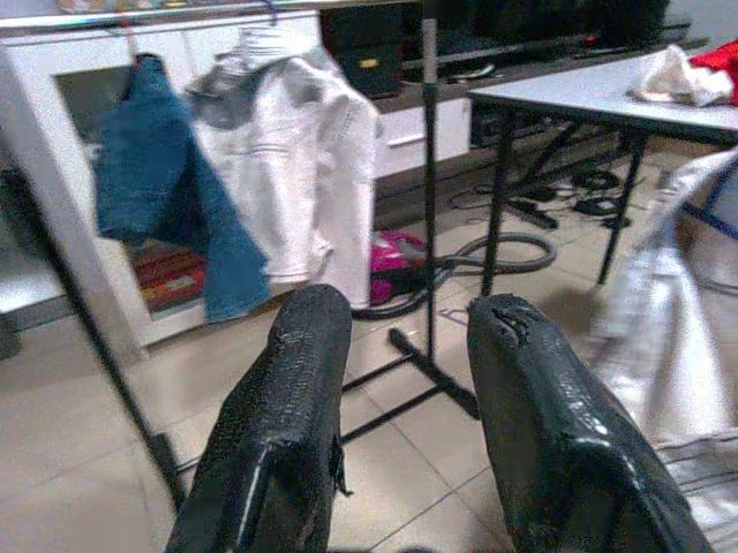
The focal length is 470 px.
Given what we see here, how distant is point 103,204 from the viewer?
58.5 cm

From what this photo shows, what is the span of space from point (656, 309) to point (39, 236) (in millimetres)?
716

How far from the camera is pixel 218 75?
26.86 inches

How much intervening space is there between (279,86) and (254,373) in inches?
27.03

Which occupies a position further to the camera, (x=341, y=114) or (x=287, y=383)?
(x=341, y=114)

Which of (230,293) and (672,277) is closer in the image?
(672,277)

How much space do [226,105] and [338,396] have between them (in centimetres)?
73.1

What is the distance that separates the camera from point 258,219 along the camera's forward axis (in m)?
0.716

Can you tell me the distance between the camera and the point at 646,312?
39.8 cm

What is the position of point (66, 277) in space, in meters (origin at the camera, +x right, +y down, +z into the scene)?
(-0.428, 0.002, 0.654)

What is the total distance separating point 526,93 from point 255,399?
36.74 inches

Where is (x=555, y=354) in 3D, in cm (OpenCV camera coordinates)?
(2.7, 1.2, 6.9)

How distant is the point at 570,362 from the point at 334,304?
0.054 meters

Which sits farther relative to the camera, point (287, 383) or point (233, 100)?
point (233, 100)

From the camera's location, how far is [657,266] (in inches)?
15.78

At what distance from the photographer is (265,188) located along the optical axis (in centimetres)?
69.9

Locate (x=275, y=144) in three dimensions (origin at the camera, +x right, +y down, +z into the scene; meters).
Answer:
(-0.142, -0.193, 0.689)

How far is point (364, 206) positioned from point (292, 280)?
15.9 cm

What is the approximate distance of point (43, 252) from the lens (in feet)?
2.044

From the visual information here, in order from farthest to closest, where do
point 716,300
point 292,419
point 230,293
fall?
point 230,293
point 716,300
point 292,419

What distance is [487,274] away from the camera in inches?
42.76

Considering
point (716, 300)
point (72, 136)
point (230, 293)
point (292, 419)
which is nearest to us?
point (292, 419)

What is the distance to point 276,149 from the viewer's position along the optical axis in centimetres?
69.1
